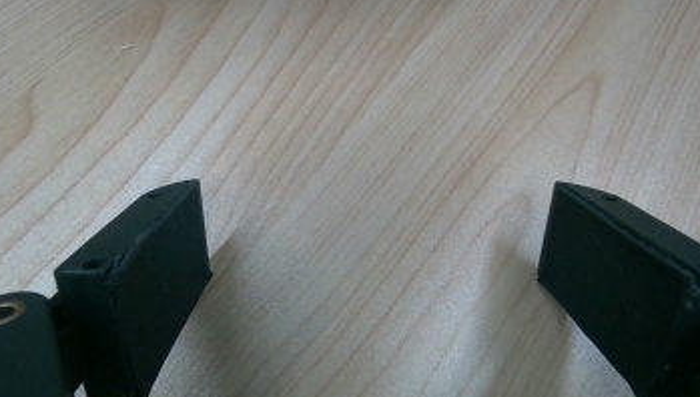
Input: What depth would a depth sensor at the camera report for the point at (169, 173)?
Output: 11.4 centimeters
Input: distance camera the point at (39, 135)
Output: 11.8 centimeters
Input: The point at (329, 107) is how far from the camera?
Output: 12.5 centimeters
